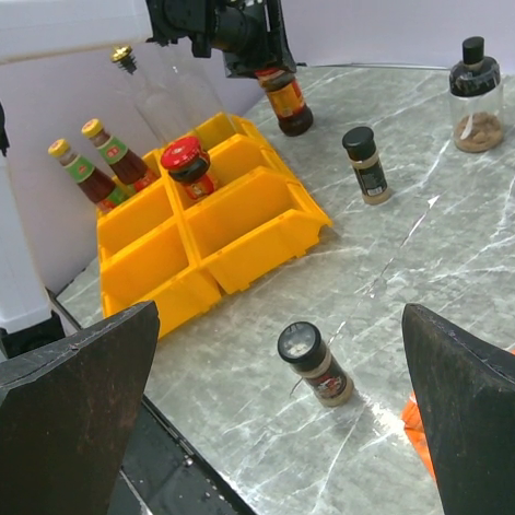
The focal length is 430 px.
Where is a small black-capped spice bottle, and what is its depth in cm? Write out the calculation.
Pixel: (302, 347)
Opposite edges: (300, 375), (331, 354)
Size in pixels = √((331 − 300)² + (375 − 354)²) = 37 px
Real size ≈ 3.4 cm
Depth = focal length × real size ÷ size in pixels = 430 × 3.4 ÷ 37 = 39.5 cm
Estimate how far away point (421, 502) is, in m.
0.358
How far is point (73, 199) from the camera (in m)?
0.780
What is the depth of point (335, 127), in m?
0.759
